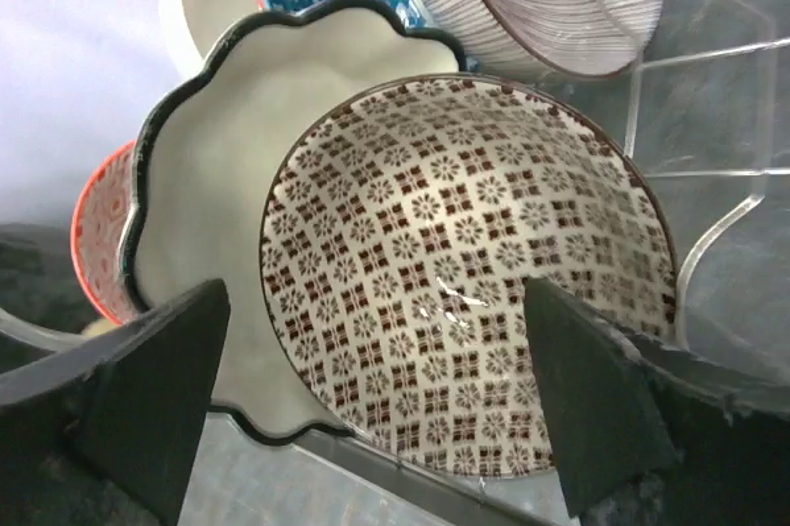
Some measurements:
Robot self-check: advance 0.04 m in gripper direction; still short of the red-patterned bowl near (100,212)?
Yes
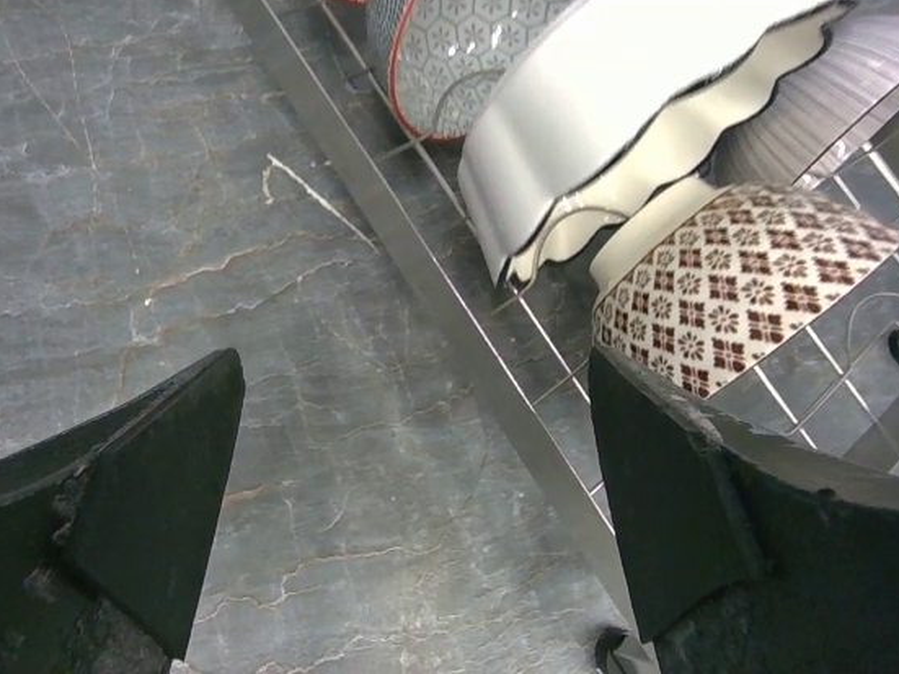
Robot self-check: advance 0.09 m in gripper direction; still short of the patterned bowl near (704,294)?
No
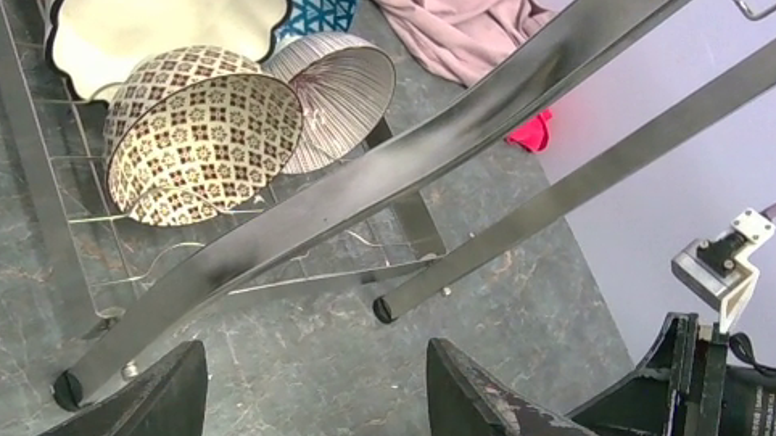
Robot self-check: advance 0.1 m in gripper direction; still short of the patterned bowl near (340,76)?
Yes
